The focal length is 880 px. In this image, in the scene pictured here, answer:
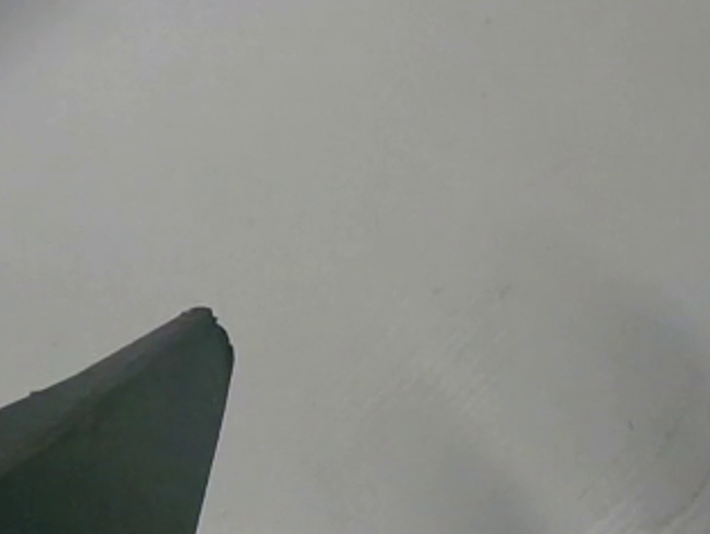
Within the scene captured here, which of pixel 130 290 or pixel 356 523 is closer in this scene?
pixel 356 523

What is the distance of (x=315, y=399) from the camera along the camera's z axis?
0.333m

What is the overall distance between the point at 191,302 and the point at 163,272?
0.020 meters

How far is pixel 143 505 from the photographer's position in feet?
0.392

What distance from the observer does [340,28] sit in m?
0.392

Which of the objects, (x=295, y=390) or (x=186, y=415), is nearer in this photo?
(x=186, y=415)

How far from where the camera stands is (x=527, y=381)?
1.004 ft

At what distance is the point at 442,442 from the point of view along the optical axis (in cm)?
31.0

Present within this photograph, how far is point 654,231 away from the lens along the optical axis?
30.8cm

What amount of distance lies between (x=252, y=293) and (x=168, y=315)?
0.120 ft

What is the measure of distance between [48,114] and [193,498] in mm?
335

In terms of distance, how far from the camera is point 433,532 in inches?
11.82

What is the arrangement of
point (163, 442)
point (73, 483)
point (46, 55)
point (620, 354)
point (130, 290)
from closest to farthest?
1. point (73, 483)
2. point (163, 442)
3. point (620, 354)
4. point (130, 290)
5. point (46, 55)

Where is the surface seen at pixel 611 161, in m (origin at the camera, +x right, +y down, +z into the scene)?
(0.097, -0.040, 0.323)

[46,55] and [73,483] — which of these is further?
[46,55]

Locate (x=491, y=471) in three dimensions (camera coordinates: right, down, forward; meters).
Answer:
(0.047, 0.069, 0.300)

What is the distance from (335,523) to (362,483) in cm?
1.6

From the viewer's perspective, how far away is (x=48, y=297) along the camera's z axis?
39.4 centimetres

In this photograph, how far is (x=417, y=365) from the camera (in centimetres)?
32.3

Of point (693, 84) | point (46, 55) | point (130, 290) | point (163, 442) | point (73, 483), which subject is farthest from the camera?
point (46, 55)

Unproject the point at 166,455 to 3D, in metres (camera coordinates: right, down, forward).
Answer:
(-0.025, 0.026, 0.126)

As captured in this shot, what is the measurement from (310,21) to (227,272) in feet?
0.397

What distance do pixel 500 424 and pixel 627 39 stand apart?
16.0 centimetres
